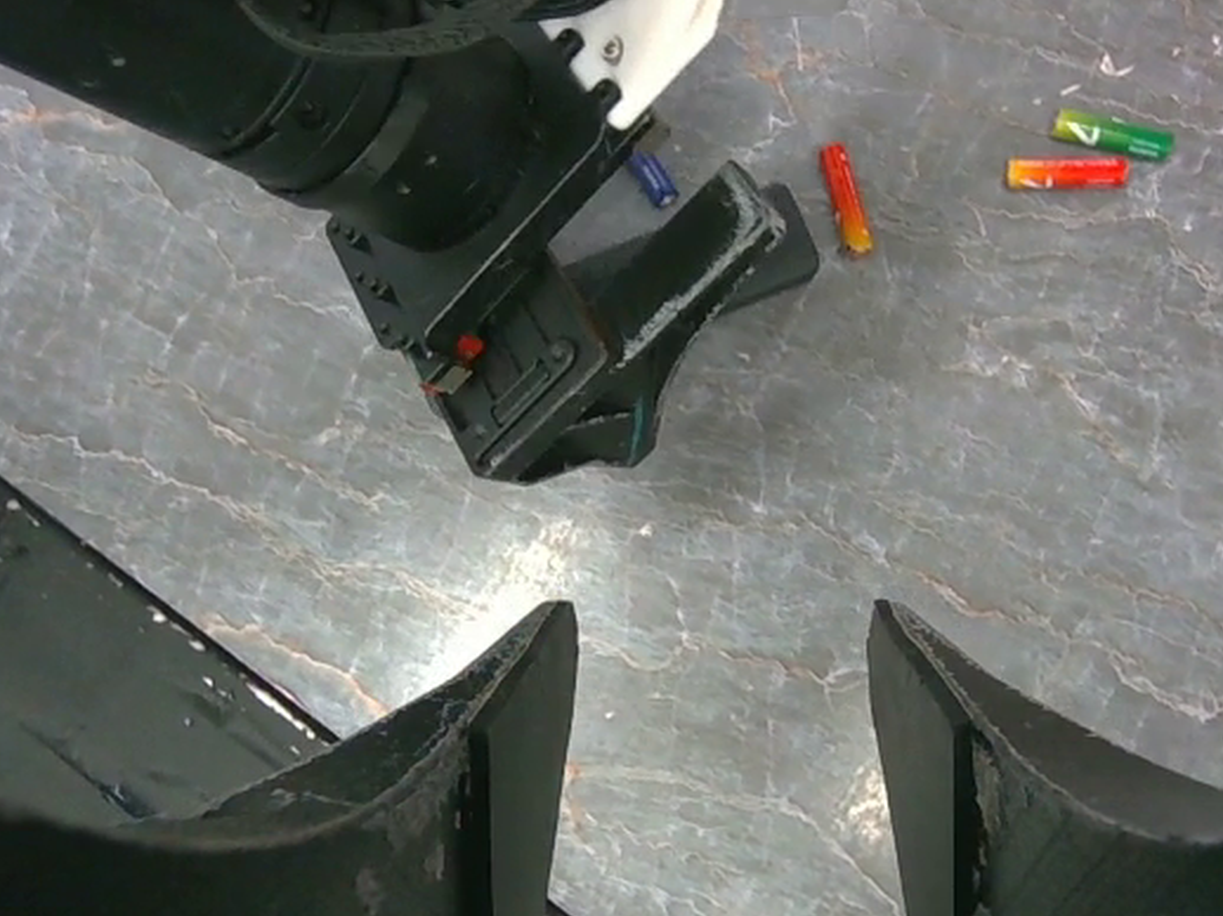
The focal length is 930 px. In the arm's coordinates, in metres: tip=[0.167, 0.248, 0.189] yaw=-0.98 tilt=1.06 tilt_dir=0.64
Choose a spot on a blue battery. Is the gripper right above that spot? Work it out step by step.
Blue battery: pixel (655, 185)
Where the gripper would land: (764, 652)
Gap right in the image ≈ -0.038 m
Gap up in the image ≈ 0.172 m
Image right, in the arm's axes = (cos(yaw), sin(yaw)) = (cos(-0.98), sin(-0.98)) = (0.557, -0.830)
Image up, in the arm's axes = (-sin(yaw), cos(yaw)) = (0.830, 0.557)
Move = gap right × image right + gap up × image up = -0.038 × (0.557, -0.830) + 0.172 × (0.830, 0.557) = (0.122, 0.127) m
Target = tip + move = (0.167, 0.248) + (0.122, 0.127) = (0.289, 0.375) m
Length of the move = √(0.122² + 0.127²) = 0.176 m
Lined up (within 0.02 m)? 0.176 ≥ 0.02, so no
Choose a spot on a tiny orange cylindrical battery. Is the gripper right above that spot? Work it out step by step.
Tiny orange cylindrical battery: pixel (839, 173)
Where the gripper would land: (764, 652)
Gap right in the image ≈ 0.031 m
Gap up in the image ≈ 0.173 m
Image right, in the arm's axes = (cos(yaw), sin(yaw)) = (cos(-0.98), sin(-0.98)) = (0.557, -0.830)
Image up, in the arm's axes = (-sin(yaw), cos(yaw)) = (0.830, 0.557)
Move = gap right × image right + gap up × image up = 0.031 × (0.557, -0.830) + 0.173 × (0.830, 0.557) = (0.161, 0.071) m
Target = tip + move = (0.167, 0.248) + (0.161, 0.071) = (0.328, 0.319) m
Length of the move = √(0.161² + 0.071²) = 0.176 m
Lined up (within 0.02 m)? 0.176 ≥ 0.02, so no
